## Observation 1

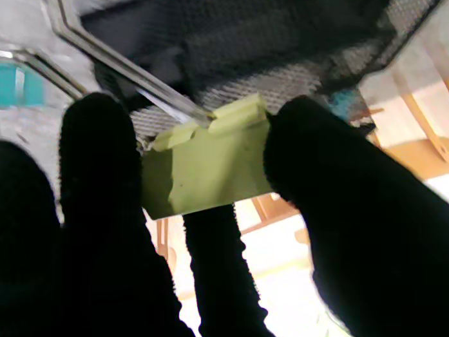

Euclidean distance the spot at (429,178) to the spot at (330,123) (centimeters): 41.0
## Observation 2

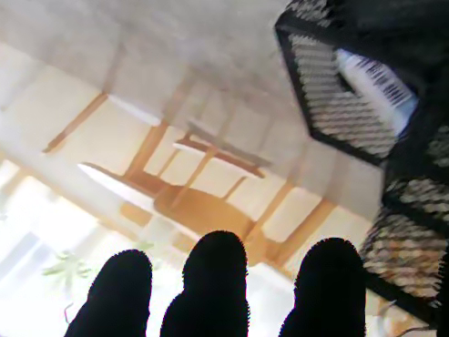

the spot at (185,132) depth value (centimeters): 72.5
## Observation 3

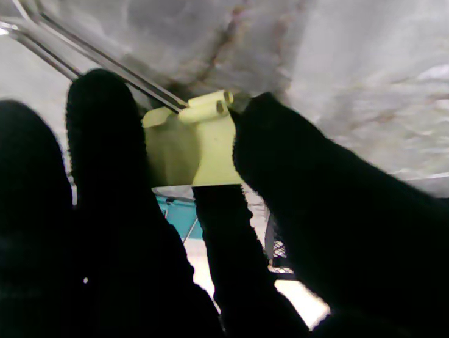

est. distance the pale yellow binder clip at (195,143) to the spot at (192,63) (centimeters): 3.3
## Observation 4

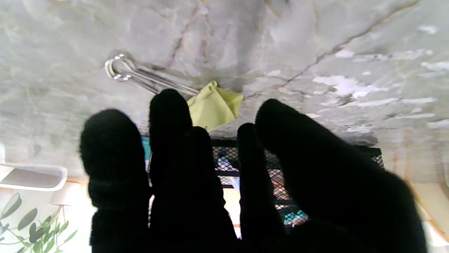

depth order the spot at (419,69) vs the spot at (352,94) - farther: spot at (352,94)
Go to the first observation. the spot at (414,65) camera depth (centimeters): 41.0
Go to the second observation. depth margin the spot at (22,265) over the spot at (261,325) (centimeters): 12.5
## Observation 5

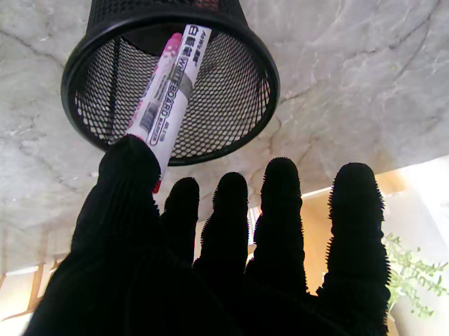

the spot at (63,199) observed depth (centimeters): 36.2
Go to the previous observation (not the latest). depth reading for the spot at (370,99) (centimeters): 13.4
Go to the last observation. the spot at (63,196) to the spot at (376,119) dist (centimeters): 43.1
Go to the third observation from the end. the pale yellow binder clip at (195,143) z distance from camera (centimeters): 11.3
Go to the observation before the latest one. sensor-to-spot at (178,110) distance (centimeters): 8.6
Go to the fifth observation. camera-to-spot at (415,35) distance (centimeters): 21.9
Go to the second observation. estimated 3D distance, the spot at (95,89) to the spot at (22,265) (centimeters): 30.9
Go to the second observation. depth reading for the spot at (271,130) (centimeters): 46.0
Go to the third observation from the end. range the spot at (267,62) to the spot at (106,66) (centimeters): 4.3
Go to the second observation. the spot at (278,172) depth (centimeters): 62.4
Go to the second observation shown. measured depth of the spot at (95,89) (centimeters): 81.8
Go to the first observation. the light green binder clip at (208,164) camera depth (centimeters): 11.0
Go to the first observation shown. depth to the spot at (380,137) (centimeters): 47.6
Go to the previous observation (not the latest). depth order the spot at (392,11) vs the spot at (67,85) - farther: spot at (67,85)
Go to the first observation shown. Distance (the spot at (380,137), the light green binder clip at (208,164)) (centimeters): 41.9
